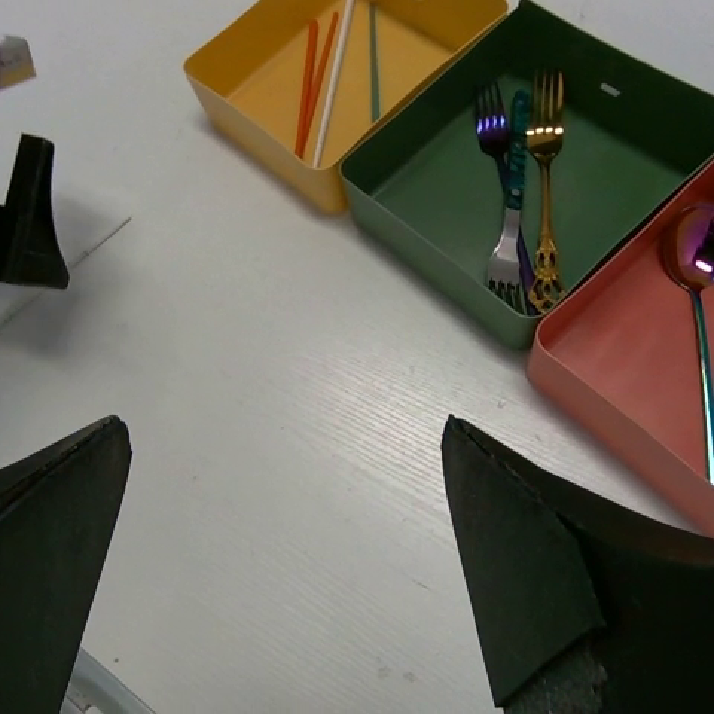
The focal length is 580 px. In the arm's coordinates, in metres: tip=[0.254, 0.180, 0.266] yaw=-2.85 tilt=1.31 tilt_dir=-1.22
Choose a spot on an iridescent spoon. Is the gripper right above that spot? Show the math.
Iridescent spoon: pixel (698, 246)
Spot straight below the gripper: (380, 547)
Gap right in the picture ≈ 0.221 m
Gap up in the picture ≈ 0.182 m
Picture right, in the arm's axes = (cos(yaw), sin(yaw)) = (cos(-2.85), sin(-2.85)) = (-0.958, -0.287)
Picture up, in the arm's axes = (-sin(yaw), cos(yaw)) = (0.287, -0.958)
Move = gap right · picture right + gap up · picture up = 0.221 · (-0.958, -0.287) + 0.182 · (0.287, -0.958) = (-0.159, -0.238) m
New position = tip + move = (0.254, 0.180) + (-0.159, -0.238) = (0.095, -0.058) m
Distance to move = √((-0.159)² + (-0.238)²) = 0.286 m
Lined up (within 0.02 m)? 0.286 ≥ 0.02, so no
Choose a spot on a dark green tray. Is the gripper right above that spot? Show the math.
Dark green tray: pixel (420, 179)
Spot straight below the gripper: (380, 547)
Gap right in the picture ≈ 0.046 m
Gap up in the picture ≈ 0.282 m
Picture right, in the arm's axes = (cos(yaw), sin(yaw)) = (cos(-2.85), sin(-2.85)) = (-0.958, -0.287)
Picture up, in the arm's axes = (-sin(yaw), cos(yaw)) = (0.287, -0.958)
Move = gap right · picture right + gap up · picture up = 0.046 · (-0.958, -0.287) + 0.282 · (0.287, -0.958) = (0.037, -0.283) m
New position = tip + move = (0.254, 0.180) + (0.037, -0.283) = (0.291, -0.103) m
Distance to move = √(0.037² + (-0.283)²) = 0.285 m
Lined up (within 0.02 m)? 0.285 ≥ 0.02, so no
